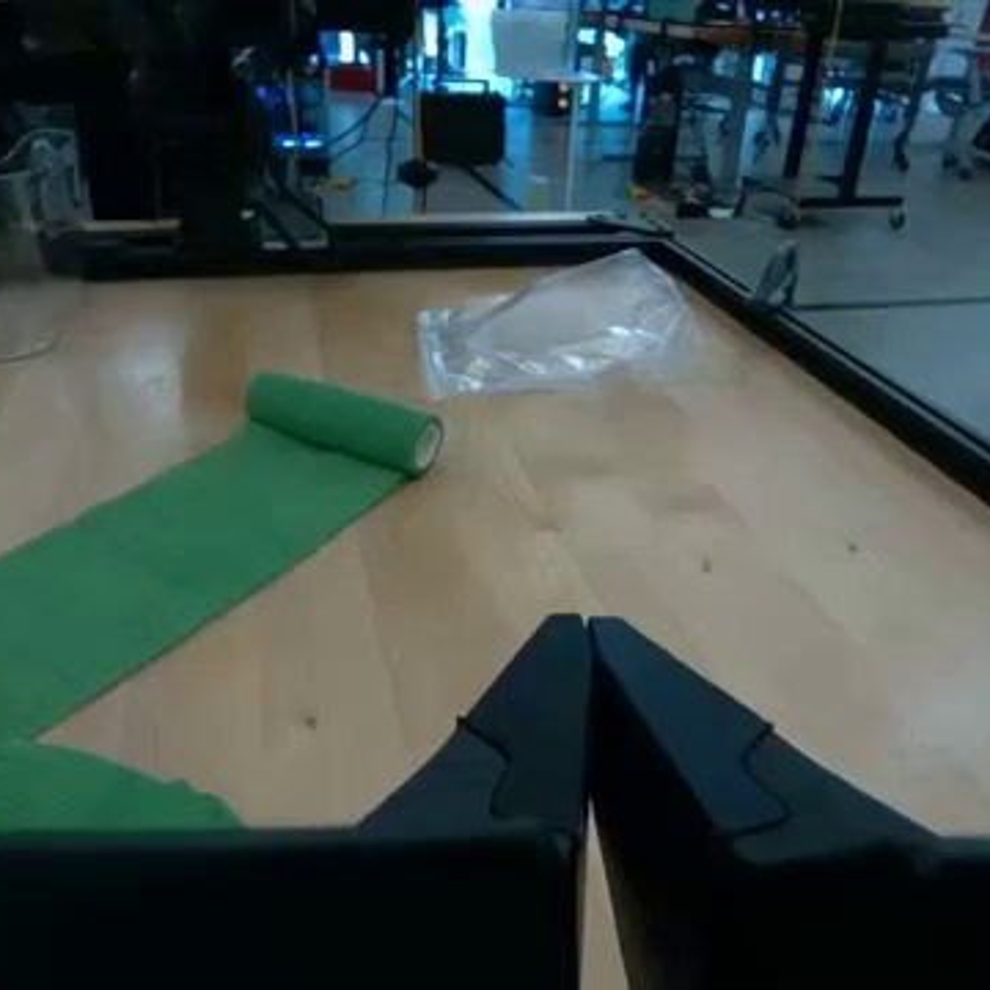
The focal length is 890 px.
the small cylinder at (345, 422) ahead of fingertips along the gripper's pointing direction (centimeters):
31
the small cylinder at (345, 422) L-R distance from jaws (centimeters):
left 8
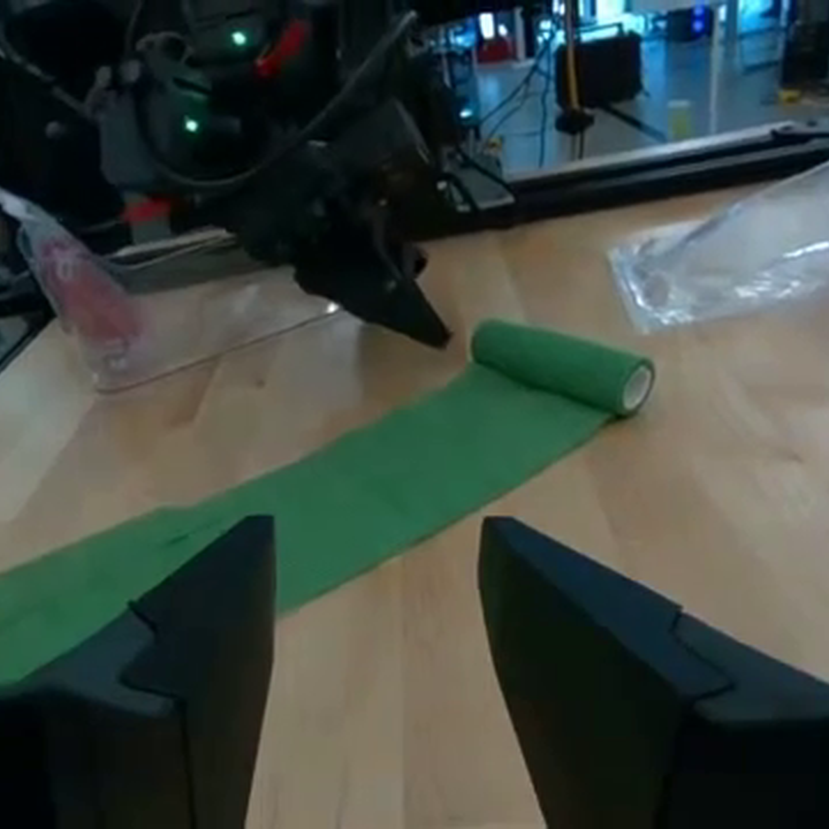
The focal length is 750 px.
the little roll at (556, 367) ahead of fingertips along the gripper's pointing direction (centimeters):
28
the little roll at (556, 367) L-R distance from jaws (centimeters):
right 12
